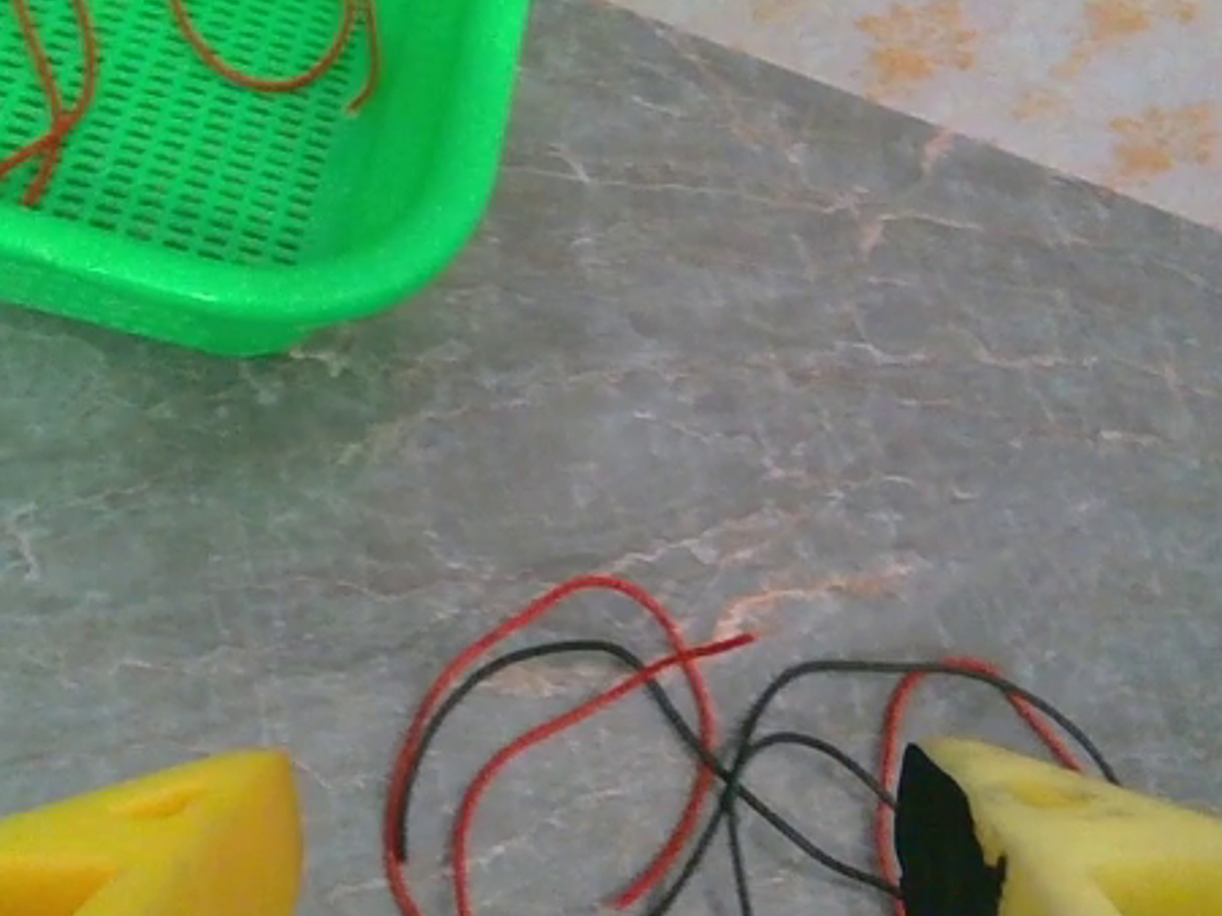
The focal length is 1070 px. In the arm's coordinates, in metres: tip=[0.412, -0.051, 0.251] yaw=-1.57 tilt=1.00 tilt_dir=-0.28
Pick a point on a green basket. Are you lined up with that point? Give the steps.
Green basket: at (223, 218)
Spot straight below the gripper: (273, 914)
Offset right in the image ~ -0.045 m
Offset up in the image ~ 0.216 m
Image right, in the arm's axes = (cos(yaw), sin(yaw)) = (cos(-1.57), sin(-1.57)) = (0.001, -1.000)
Image up, in the arm's axes = (-sin(yaw), cos(yaw)) = (1.000, 0.001)
Move = offset right * image right + offset up * image up = -0.045 * (0.001, -1.000) + 0.216 * (1.000, 0.001) = (0.216, 0.045) m
Goal = tip + move = (0.412, -0.051) + (0.216, 0.045) = (0.628, -0.006) m
Length of the move = sqrt(0.216**2 + 0.045**2) = 0.221 m
Lined up (within 0.02 m)? 0.221 >= 0.02, so no
